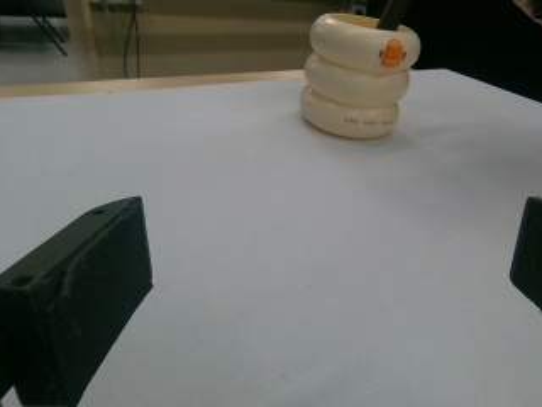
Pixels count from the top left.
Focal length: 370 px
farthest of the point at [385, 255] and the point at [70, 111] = point at [70, 111]
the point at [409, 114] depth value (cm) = 44.4
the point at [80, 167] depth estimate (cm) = 26.4
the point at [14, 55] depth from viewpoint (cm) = 264.4
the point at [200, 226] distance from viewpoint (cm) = 22.5
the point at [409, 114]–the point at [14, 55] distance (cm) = 308.1
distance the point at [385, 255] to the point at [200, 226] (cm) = 11.3
